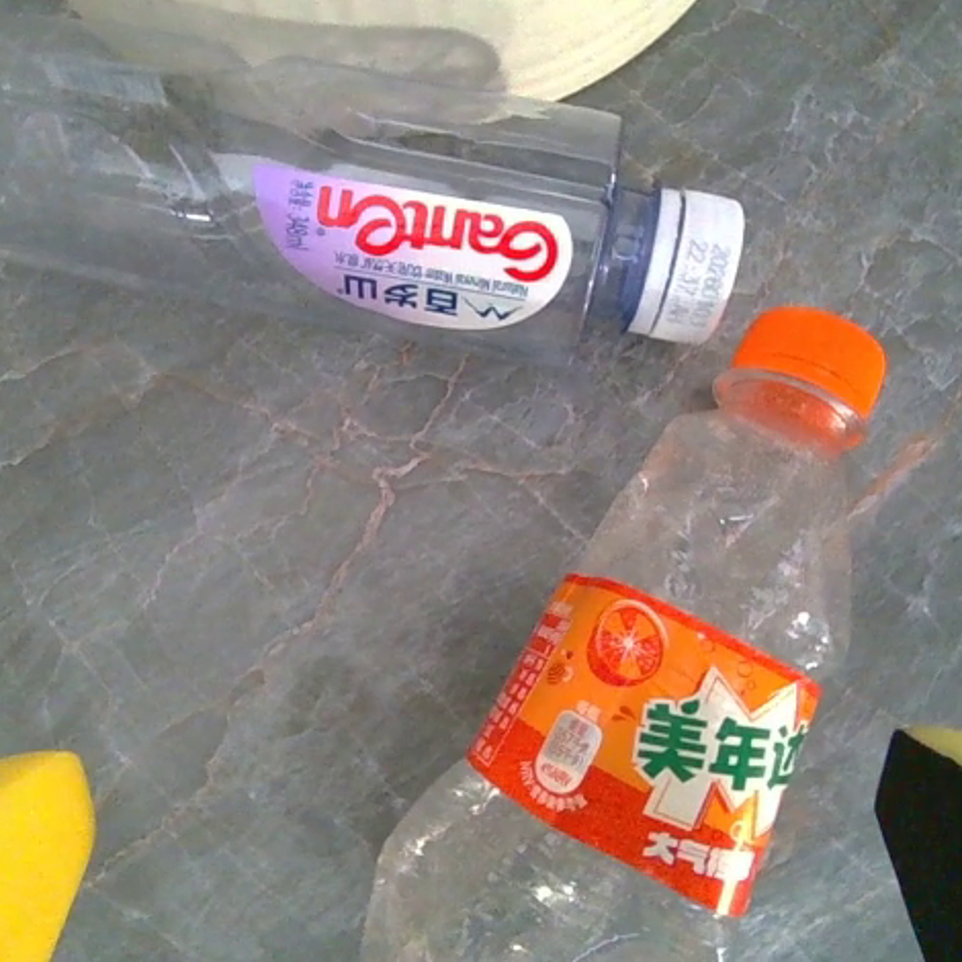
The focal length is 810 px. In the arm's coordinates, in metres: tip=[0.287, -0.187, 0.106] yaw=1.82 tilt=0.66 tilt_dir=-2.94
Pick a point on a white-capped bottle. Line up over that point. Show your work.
White-capped bottle: pixel (402, 234)
Spot straight below the gripper: (476, 723)
Error right in the image ≈ -0.013 m
Error up in the image ≈ 0.092 m
Image right, in the arm's axes = (cos(yaw), sin(yaw)) = (cos(1.82), sin(1.82)) = (-0.247, 0.969)
Image up, in the arm's axes = (-sin(yaw), cos(yaw)) = (-0.969, -0.247)
Move = error right × image right + error up × image up = -0.013 × (-0.247, 0.969) + 0.092 × (-0.969, -0.247) = (-0.086, -0.035) m
New position = tip + move = (0.287, -0.187) + (-0.086, -0.035) = (0.201, -0.222) m
Length of the move = √((-0.086)² + (-0.035)²) = 0.093 m
Lined up before moving (within 0.02 m)? 0.093 ≥ 0.02, so no
